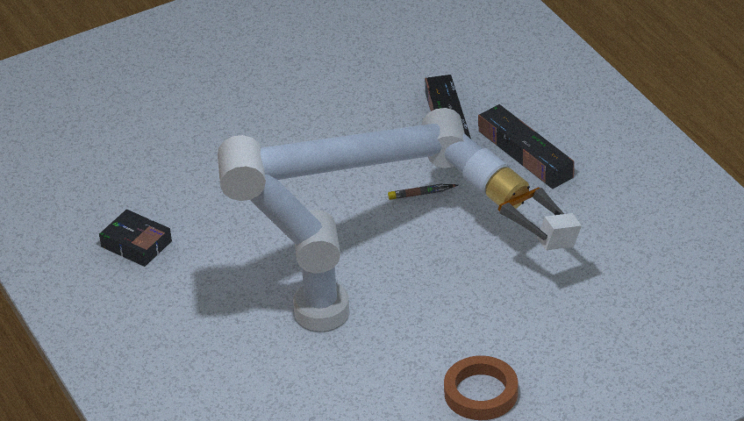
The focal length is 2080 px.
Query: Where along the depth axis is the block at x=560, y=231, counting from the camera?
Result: 3.16 metres
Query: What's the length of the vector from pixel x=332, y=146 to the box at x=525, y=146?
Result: 0.47 metres
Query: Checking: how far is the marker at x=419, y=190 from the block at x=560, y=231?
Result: 0.35 metres
